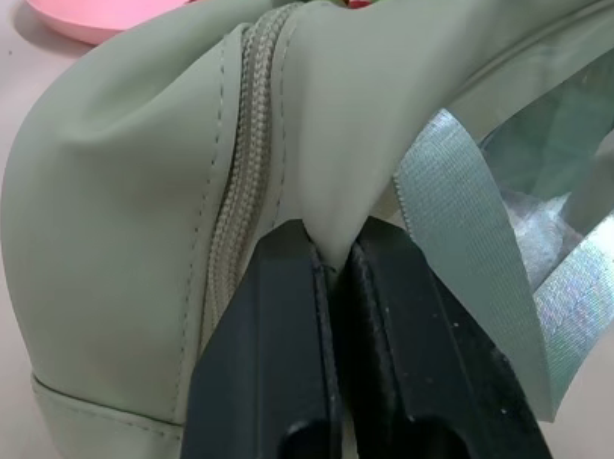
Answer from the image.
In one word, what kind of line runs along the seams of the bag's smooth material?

Stitching

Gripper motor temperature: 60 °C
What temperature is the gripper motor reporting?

The gripper motor is reporting 60 °C.

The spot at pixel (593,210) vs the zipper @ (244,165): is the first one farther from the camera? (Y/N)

Y.

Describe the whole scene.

A black two-jaw gripper is pinching the smooth material of a pale grey-green bag with a zipper down its side. A shiny pale ribbon-like strap and some clear plastic-looking material are on the right. Part of a pink dish-like object shows at the top left, on a pale surface.

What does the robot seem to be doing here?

It seems to be gripping a soft bag by its fabric, perhaps to pick it up or move it.

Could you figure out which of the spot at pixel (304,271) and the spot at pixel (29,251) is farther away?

spot at pixel (29,251)

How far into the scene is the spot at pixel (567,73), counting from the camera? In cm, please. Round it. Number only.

13

